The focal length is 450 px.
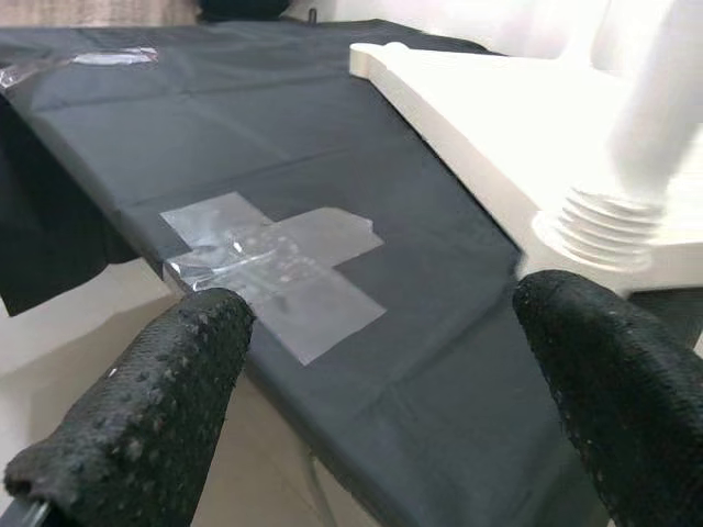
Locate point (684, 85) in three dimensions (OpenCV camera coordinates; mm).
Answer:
(140, -75, 184)

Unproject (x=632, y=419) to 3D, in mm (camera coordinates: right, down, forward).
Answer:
(42, 23, 66)

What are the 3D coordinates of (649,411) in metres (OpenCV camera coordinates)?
(0.042, 0.021, 0.062)

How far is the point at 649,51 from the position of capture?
192 mm

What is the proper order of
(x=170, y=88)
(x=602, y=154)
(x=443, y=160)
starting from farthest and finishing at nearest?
(x=170, y=88) > (x=443, y=160) > (x=602, y=154)

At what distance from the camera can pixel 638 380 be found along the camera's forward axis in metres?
0.064

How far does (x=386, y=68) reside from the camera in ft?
1.813

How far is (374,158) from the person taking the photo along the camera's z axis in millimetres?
398

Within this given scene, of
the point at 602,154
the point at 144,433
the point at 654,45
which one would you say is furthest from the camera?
the point at 602,154

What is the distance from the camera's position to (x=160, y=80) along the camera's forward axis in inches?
20.08

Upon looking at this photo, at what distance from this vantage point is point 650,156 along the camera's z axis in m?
0.204

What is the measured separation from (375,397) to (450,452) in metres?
0.036

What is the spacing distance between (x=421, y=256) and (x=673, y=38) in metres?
0.160

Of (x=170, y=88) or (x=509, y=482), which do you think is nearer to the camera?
(x=509, y=482)

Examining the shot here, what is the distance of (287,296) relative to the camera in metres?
0.235

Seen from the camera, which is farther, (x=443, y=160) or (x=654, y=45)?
(x=443, y=160)

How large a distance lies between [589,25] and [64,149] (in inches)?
35.16

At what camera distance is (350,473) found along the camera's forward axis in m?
0.168

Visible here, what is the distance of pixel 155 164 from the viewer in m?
0.348

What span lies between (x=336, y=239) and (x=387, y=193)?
82 mm

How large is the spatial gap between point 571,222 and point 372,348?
0.127 m

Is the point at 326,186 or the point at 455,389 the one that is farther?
the point at 326,186

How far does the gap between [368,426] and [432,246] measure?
0.147m
